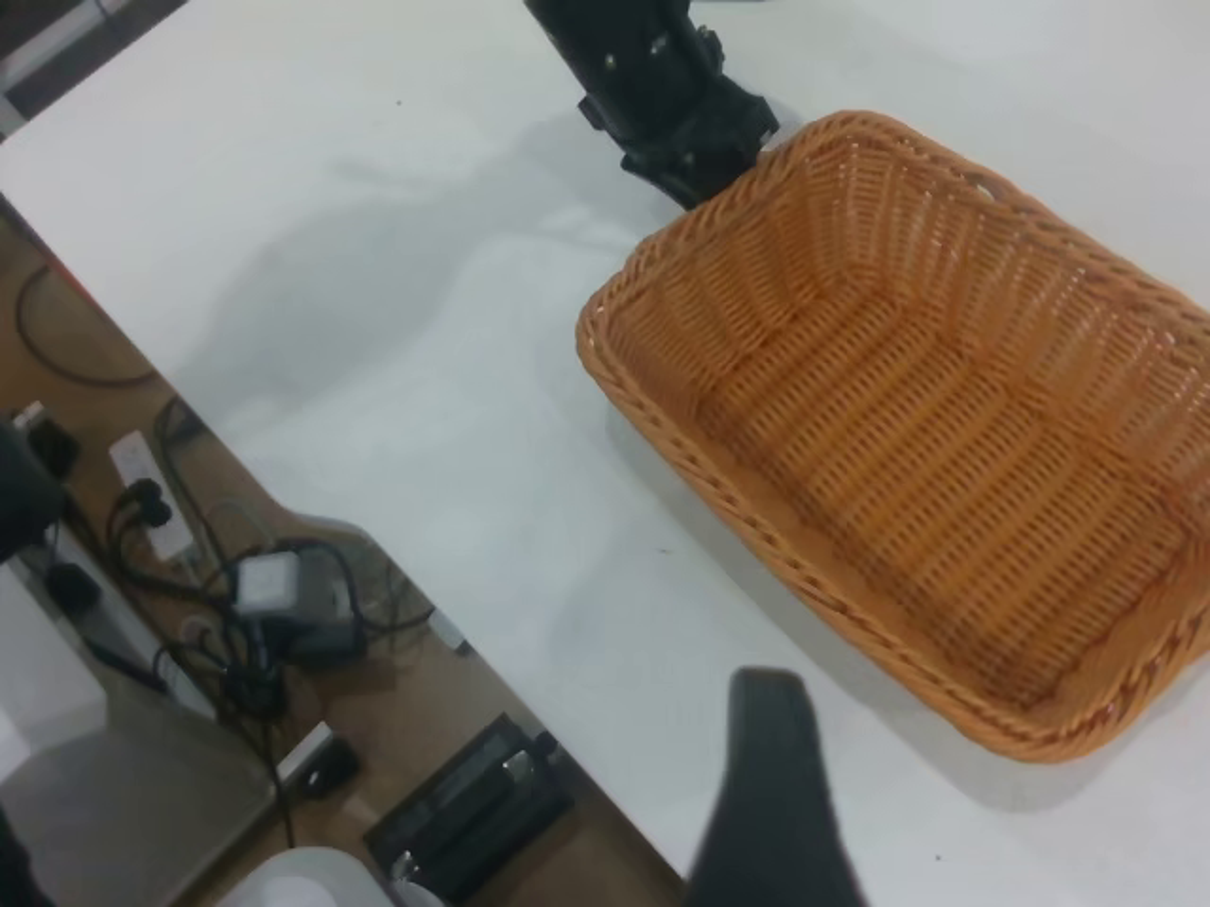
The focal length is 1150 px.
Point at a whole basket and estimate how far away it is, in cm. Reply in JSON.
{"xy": [929, 414], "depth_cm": 57.4}
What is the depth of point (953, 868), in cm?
49.2
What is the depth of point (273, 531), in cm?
167.3
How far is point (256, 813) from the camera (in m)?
1.368
